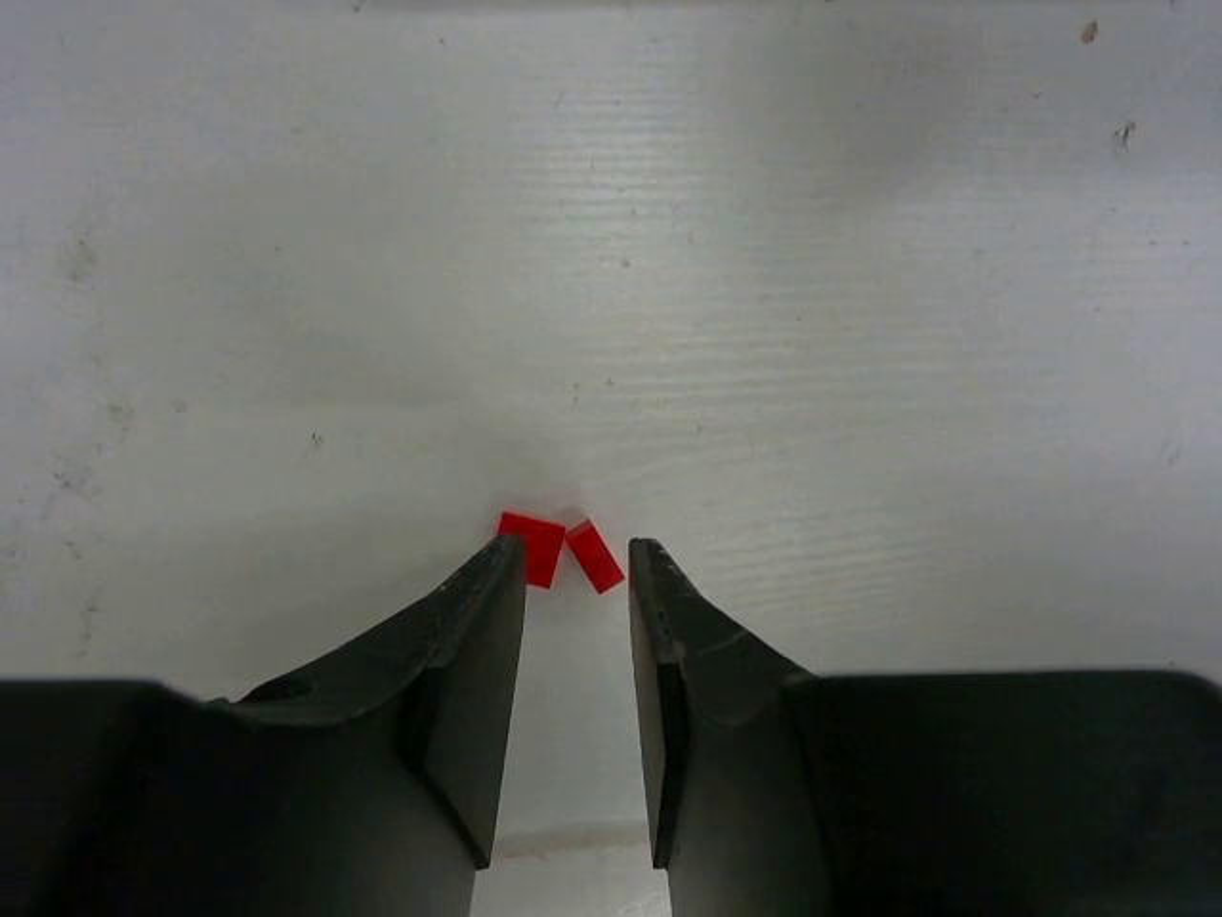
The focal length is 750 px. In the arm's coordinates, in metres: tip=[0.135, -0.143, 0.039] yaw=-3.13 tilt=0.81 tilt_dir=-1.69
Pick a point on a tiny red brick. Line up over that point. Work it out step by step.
Tiny red brick: at (587, 545)
Going straight down, the gripper lands at: (573, 524)
Gap right in the image ≈ 0.004 m
Gap up in the image ≈ -0.005 m
Image right, in the arm's axes = (cos(yaw), sin(yaw)) = (cos(-3.13), sin(-3.13)) = (-1.000, -0.012)
Image up, in the arm's axes = (-sin(yaw), cos(yaw)) = (0.012, -1.000)
Move = gap right × image right + gap up × image up = 0.004 × (-1.000, -0.012) + (-0.005) × (0.012, -1.000) = (-0.004, 0.005) m
Goal = tip + move = (0.135, -0.143) + (-0.004, 0.005) = (0.131, -0.138) m
Length of the move = √((-0.004)² + 0.005²) = 0.006 m
Already lined up (within 0.02 m)? 0.006 < 0.02, so yes
